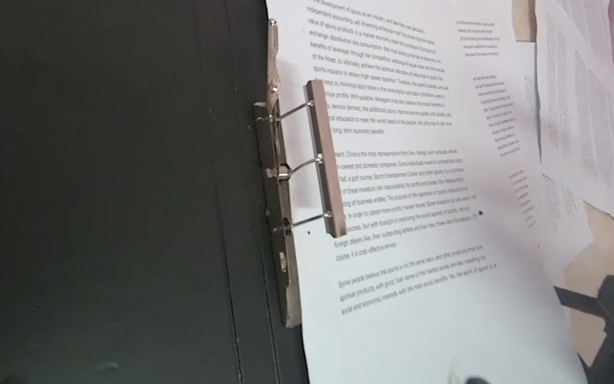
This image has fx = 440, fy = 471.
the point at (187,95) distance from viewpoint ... 18.2 cm
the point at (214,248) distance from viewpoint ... 18.6 cm
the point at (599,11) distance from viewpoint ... 73.0 cm
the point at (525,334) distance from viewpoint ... 39.7 cm
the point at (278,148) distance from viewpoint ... 20.7 cm
